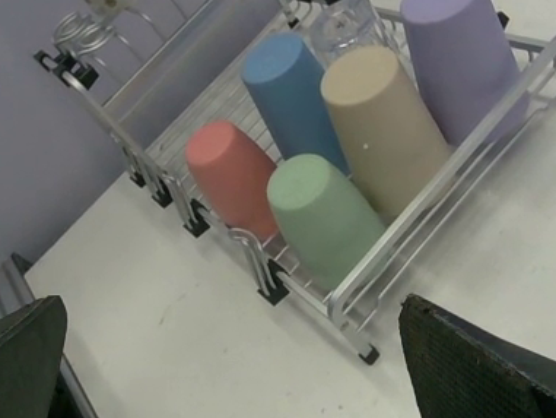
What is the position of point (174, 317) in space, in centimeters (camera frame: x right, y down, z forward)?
(-11.2, 11.8, 61.2)

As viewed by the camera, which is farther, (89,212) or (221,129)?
(89,212)

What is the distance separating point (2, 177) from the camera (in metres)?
0.761

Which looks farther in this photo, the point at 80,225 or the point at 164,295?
the point at 80,225

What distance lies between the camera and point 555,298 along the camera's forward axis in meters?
0.451

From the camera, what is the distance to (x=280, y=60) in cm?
48.4

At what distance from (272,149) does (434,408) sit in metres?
0.567

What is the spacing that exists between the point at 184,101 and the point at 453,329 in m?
0.807

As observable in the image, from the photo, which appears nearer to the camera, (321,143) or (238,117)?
(321,143)

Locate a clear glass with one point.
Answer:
[349,24]

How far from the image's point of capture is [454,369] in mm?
114

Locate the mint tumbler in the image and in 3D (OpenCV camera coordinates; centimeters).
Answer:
[326,221], at (3.4, 0.9, 42.2)

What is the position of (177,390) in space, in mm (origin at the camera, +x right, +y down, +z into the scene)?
(-100, 180, 557)

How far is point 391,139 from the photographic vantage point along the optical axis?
43.5 centimetres

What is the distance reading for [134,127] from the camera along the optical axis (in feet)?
2.780

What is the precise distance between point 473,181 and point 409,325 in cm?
42.8

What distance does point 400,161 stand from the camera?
1.471 feet

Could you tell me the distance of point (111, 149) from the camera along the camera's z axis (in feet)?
2.751

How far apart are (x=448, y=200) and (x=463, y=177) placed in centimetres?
3.7
